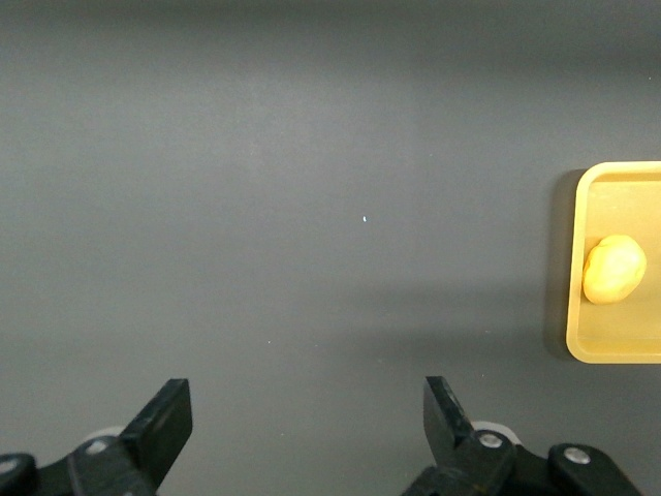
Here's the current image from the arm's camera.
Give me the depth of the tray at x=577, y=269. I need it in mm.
About 515 millimetres.

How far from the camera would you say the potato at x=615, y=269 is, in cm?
About 49.0 centimetres.

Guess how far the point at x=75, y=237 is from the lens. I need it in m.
About 0.562 metres.

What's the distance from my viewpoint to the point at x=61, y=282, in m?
About 0.573 metres.

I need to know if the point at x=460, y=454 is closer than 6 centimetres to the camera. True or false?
False.

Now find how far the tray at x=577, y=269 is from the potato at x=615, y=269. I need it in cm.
About 4.0 centimetres.

